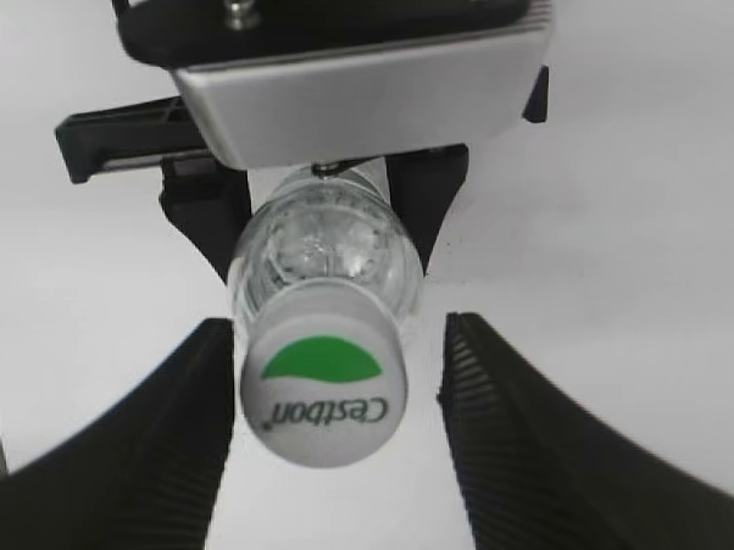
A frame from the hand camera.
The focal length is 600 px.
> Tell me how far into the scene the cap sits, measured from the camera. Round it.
0.11 m
